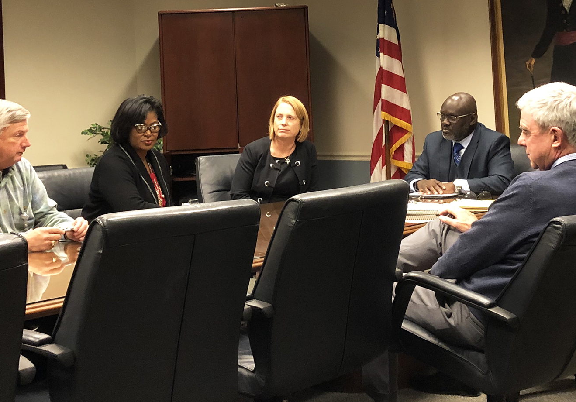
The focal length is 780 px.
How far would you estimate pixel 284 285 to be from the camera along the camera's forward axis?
2.17 metres

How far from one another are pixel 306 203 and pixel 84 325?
67cm

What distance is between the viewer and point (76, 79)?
6.40 metres

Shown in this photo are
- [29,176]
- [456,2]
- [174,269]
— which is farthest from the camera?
[456,2]

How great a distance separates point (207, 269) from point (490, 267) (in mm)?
944

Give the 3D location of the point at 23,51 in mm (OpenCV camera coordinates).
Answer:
(-2060, -1165, 6082)

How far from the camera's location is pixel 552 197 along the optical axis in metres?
2.29

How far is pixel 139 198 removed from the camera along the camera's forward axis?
3522 millimetres

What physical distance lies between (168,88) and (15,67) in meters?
1.18

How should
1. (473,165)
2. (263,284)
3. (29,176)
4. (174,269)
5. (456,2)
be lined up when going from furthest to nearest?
1. (456,2)
2. (473,165)
3. (29,176)
4. (263,284)
5. (174,269)

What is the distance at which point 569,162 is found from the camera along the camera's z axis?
2403 mm

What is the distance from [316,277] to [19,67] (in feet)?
15.0

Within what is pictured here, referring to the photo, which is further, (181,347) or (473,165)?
(473,165)

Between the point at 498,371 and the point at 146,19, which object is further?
the point at 146,19

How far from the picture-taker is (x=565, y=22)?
5.31m

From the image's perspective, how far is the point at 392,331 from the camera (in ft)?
8.46

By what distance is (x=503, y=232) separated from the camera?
7.62ft

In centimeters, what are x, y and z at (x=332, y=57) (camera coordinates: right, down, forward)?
(40, -126, 683)

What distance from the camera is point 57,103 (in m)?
6.29

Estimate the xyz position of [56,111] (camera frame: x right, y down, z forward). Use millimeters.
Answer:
(-1865, -717, 6285)

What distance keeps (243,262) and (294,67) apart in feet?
15.0

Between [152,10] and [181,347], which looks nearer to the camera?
[181,347]

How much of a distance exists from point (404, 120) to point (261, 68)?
127cm
